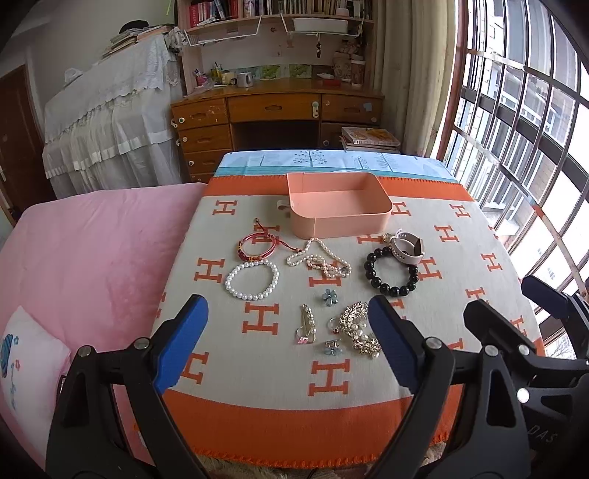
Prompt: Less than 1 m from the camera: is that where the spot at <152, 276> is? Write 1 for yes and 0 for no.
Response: 1

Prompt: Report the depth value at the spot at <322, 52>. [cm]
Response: About 122.3 cm from the camera.

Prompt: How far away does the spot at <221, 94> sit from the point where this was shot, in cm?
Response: Somewhere near 102.0 cm.

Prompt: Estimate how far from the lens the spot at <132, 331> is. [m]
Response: Roughly 0.373 m from the viewpoint.

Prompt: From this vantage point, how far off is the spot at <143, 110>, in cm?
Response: Maybe 96.6 cm.

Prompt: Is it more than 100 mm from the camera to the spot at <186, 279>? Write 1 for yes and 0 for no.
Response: 1

